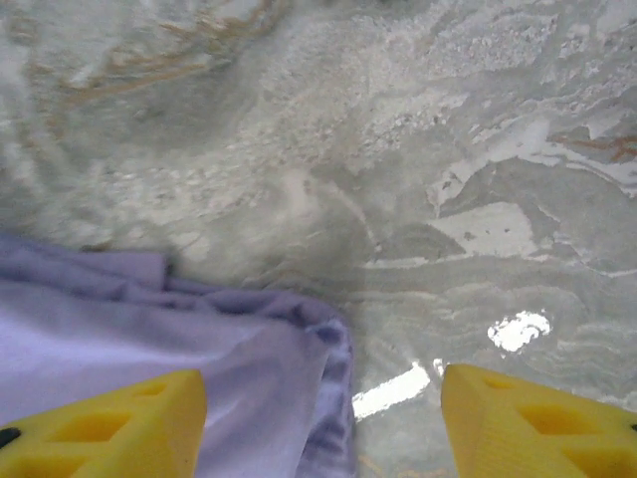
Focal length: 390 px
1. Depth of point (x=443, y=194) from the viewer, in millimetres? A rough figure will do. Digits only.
137
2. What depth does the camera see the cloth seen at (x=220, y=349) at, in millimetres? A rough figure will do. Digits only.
128
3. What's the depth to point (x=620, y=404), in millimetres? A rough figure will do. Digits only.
141
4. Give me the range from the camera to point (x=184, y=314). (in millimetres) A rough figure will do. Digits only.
133
